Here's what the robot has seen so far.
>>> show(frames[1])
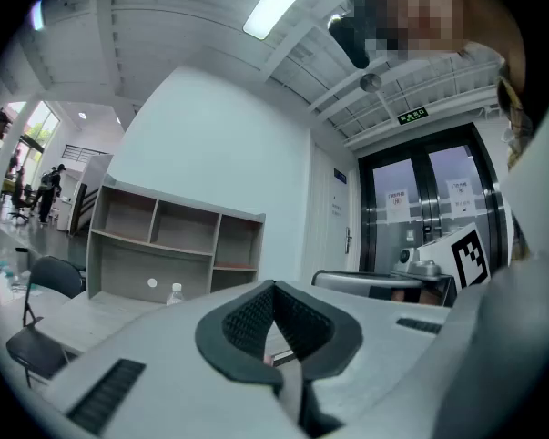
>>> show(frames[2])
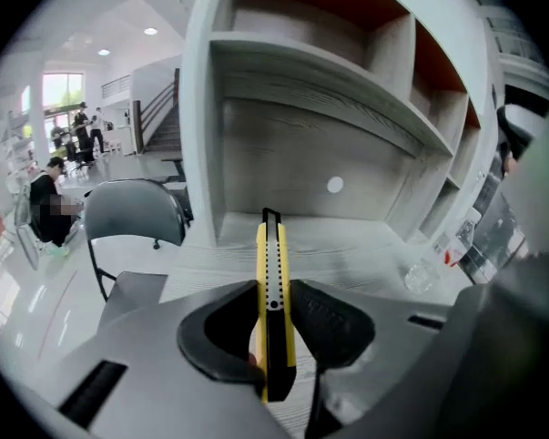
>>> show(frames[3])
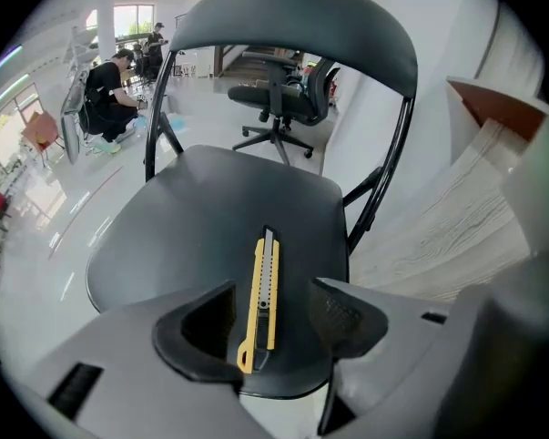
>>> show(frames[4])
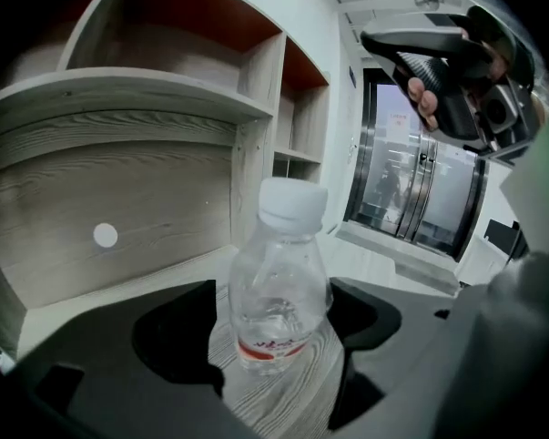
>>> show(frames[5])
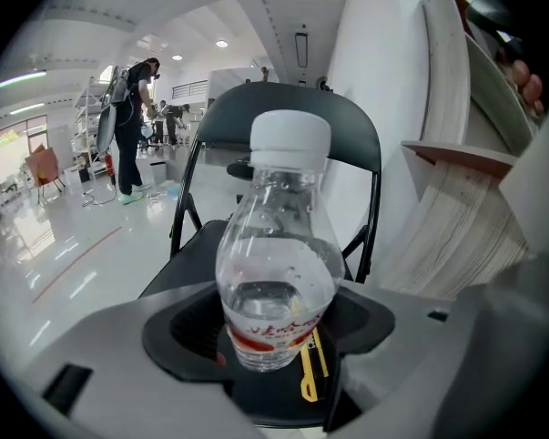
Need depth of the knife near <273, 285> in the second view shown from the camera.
Roughly 10 centimeters.
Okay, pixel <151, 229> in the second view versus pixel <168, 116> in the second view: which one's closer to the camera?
Pixel <151, 229> in the second view is closer to the camera.
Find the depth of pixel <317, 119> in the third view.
That's 62 centimeters.
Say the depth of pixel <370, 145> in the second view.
Depth: 30 centimeters.
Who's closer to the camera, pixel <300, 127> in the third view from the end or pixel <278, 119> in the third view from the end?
The closer one is pixel <278, 119> in the third view from the end.
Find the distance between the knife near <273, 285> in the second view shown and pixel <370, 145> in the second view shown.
Just about 42 centimeters.
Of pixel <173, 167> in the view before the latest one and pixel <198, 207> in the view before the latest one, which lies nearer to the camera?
Pixel <173, 167> in the view before the latest one is in front.
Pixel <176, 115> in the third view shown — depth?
Roughly 122 centimeters.
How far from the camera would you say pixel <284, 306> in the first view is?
9 centimeters, roughly.
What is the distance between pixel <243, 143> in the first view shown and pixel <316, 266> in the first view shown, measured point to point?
Just about 126 centimeters.
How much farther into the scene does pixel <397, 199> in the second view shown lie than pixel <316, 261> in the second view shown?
The gap is 11 centimeters.
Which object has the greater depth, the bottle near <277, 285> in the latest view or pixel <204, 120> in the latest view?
That would be pixel <204, 120> in the latest view.
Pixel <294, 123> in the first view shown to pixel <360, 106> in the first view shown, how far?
Close to 97 centimeters.
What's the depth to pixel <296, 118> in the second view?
That's 26 centimeters.
